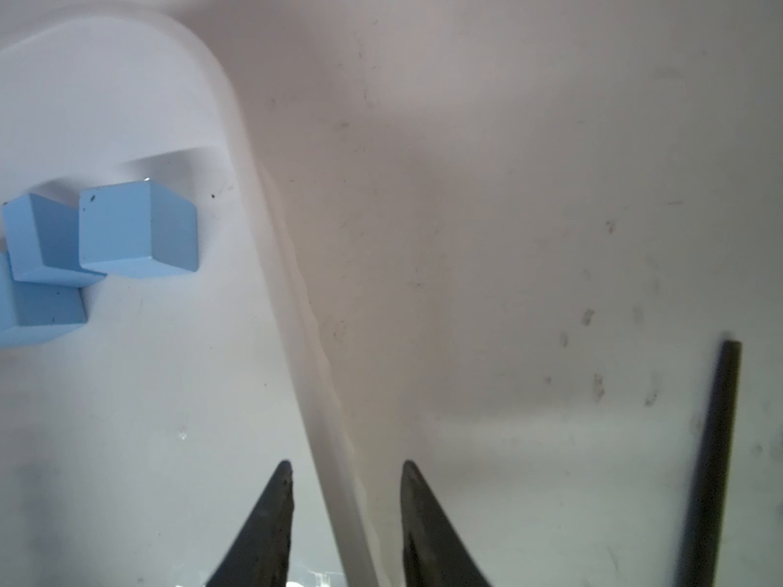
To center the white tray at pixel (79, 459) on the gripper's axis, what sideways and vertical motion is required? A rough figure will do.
Left: 12 centimeters, down: 4 centimeters
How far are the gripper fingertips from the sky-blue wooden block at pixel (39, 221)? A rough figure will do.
15 centimeters
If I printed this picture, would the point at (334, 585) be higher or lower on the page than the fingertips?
Lower
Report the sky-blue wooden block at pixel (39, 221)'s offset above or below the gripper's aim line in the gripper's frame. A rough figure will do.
Up: 5 centimeters
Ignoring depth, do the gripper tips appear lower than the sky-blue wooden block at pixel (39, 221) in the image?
Yes
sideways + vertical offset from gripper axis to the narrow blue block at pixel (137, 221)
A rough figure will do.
Left: 8 centimeters, up: 5 centimeters
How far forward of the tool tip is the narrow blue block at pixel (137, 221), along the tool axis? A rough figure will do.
6 centimeters
